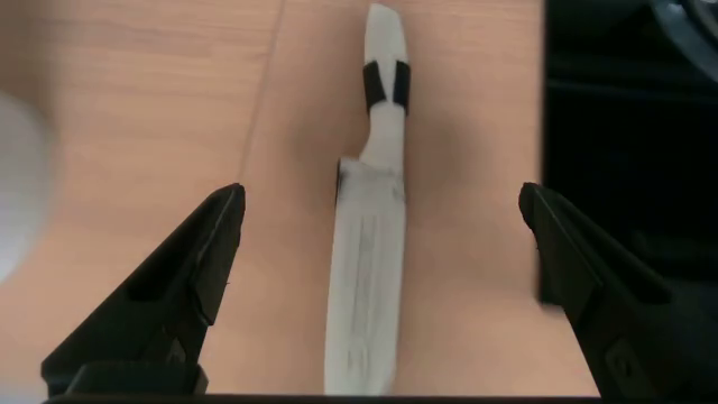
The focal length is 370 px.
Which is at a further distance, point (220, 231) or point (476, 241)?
point (476, 241)

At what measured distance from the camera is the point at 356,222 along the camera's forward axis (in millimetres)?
234

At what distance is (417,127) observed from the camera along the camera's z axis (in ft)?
0.866

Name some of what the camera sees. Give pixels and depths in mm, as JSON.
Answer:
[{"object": "knife", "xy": [370, 247], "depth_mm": 228}]

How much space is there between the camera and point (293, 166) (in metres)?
0.260

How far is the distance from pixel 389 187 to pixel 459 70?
0.114m

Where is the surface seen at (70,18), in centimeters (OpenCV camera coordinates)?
(-24.5, -15.6, 31.0)

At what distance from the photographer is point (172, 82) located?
286 mm

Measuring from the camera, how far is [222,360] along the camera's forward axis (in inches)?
8.82

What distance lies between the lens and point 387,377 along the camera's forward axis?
8.31 inches

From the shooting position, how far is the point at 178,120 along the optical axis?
276 millimetres

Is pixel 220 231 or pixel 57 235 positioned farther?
pixel 57 235

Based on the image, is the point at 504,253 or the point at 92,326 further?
the point at 504,253

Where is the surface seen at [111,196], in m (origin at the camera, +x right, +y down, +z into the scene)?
(-0.175, -0.003, 0.259)

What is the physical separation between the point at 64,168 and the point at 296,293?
0.650 feet

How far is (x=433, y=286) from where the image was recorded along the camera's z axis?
23.1 centimetres

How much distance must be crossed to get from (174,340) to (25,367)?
239mm

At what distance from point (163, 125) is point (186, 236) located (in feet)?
0.719
